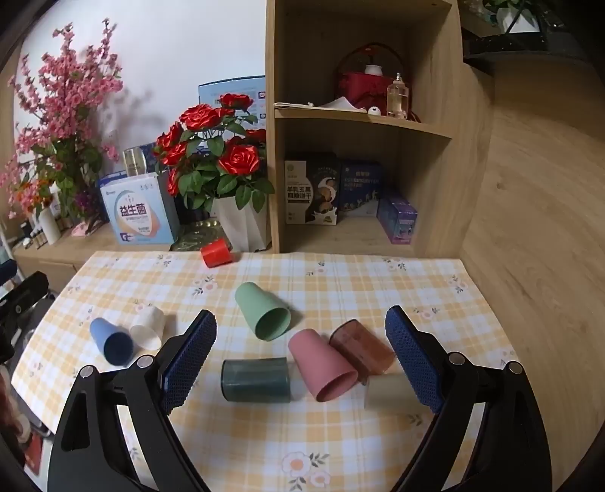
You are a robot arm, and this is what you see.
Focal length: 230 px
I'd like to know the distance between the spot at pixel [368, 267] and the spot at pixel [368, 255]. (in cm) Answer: 5.1 cm.
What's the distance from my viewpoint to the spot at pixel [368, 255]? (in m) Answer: 0.595 m.
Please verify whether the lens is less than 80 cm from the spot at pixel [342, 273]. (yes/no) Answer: Yes.
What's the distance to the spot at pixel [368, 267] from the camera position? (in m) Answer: 0.555 m.
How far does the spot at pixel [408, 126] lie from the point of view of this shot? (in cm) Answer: 40.4 cm.
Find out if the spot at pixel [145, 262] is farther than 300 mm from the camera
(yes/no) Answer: Yes.
